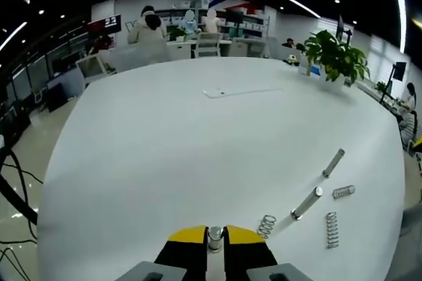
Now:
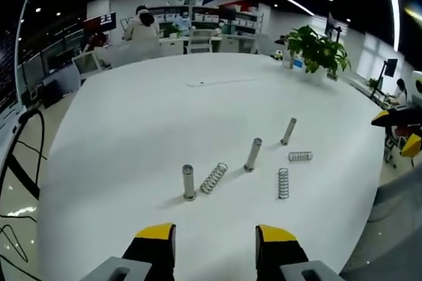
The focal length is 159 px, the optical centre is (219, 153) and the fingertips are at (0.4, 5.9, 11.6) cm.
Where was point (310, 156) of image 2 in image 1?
[352, 190]
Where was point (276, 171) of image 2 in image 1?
[324, 215]
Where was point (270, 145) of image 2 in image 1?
[313, 180]
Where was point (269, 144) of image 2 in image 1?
[311, 179]
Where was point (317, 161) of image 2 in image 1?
[357, 195]
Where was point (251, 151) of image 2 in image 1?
[307, 201]
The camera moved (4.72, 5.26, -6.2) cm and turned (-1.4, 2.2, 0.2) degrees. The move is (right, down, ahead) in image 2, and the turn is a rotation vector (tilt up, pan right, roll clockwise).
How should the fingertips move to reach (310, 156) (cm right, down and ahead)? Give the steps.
In image 1: (352, 190)
Lens distortion: too large to triangulate
Depth ~ 27.3 cm
Right of the camera ~ 17.9 cm
Down from the camera ~ 0.4 cm
From the fingertips = (right, down, depth) - fingertips = (17.9, 0.4, 27.3) - (0.4, 5.9, 11.6) = (17.5, -5.5, 15.7) cm
Would closing now pinch that exact spot? no
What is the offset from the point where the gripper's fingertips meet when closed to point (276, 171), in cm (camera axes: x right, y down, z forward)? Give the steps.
In image 1: (324, 215)
Lens distortion: too large to triangulate
Depth ~ 24.9 cm
Right of the camera ~ 9.5 cm
Down from the camera ~ 3.0 cm
From the fingertips = (right, down, depth) - fingertips = (9.5, 3.0, 24.9) - (0.4, 5.9, 11.6) = (9.1, -2.9, 13.3) cm
Would closing now pinch that exact spot? no
